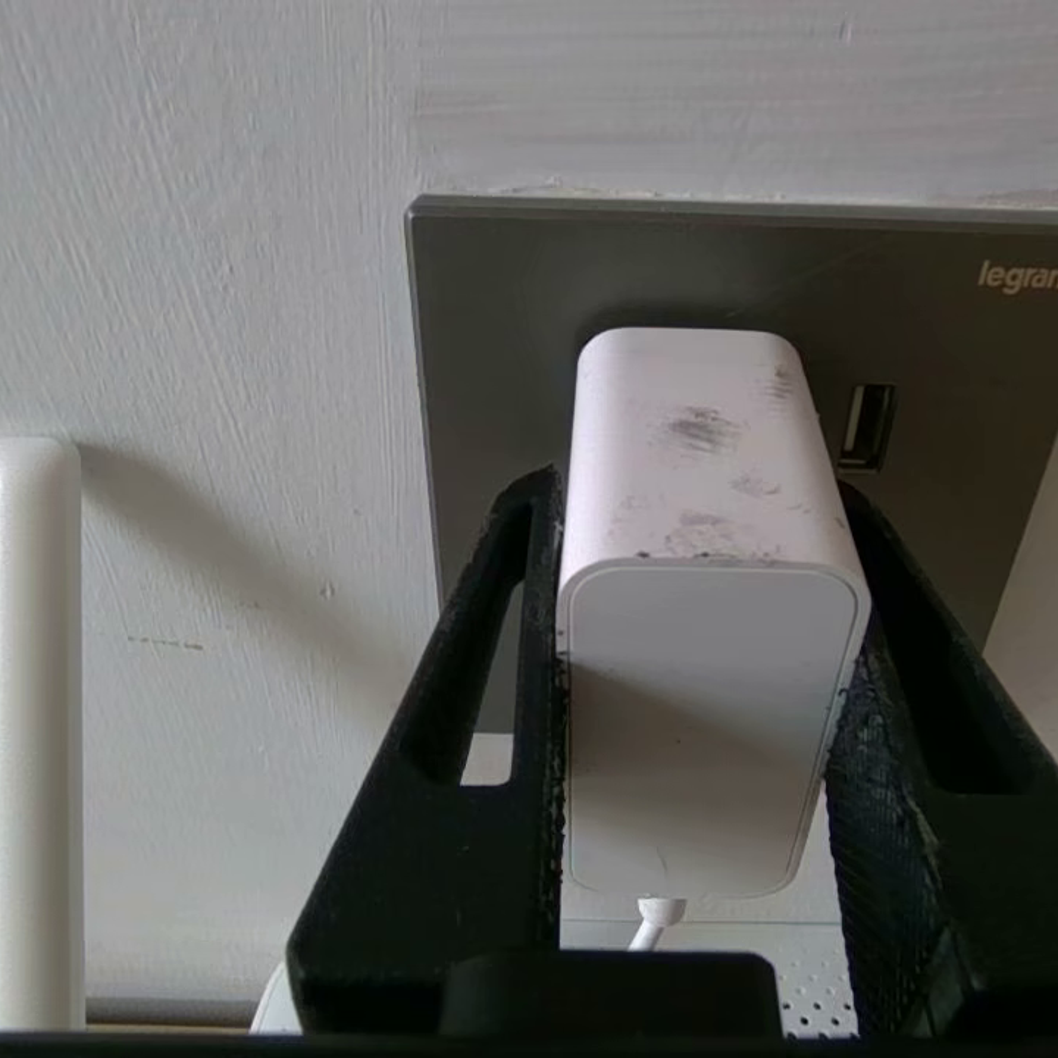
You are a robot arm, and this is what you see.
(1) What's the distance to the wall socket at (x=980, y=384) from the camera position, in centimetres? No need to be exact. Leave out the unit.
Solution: 13
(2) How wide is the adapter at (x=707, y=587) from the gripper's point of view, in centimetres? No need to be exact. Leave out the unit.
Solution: 3
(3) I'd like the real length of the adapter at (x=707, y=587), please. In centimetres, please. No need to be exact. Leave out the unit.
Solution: 7
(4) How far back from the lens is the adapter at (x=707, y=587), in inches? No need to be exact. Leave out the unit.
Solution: 4
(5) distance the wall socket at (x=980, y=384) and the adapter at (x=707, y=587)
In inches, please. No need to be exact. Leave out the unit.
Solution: 2
